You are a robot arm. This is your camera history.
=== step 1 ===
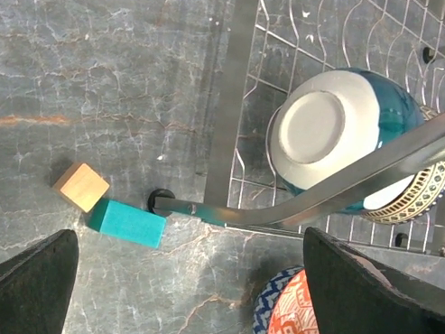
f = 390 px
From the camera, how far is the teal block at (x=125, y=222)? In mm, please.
Around 284 mm.
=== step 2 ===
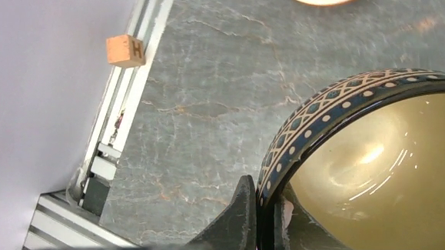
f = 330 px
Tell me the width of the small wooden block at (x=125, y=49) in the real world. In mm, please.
Around 42 mm.
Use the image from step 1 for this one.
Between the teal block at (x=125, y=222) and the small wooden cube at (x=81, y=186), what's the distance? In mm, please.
Around 42 mm.
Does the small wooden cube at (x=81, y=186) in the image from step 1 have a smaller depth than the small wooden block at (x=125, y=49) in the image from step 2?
Yes.
